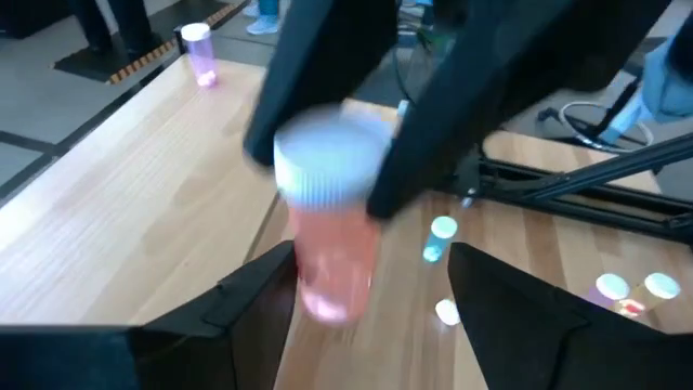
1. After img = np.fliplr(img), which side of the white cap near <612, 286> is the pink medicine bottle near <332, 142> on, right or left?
right
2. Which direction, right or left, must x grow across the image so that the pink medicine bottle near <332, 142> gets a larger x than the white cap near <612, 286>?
left
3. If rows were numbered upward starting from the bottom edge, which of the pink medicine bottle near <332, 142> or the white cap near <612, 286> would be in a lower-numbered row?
the white cap
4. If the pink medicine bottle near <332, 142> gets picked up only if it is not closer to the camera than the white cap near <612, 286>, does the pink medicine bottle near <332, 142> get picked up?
no
